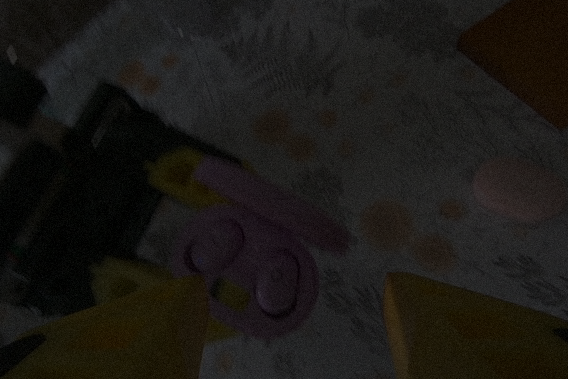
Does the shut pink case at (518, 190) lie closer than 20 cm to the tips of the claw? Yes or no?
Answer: no
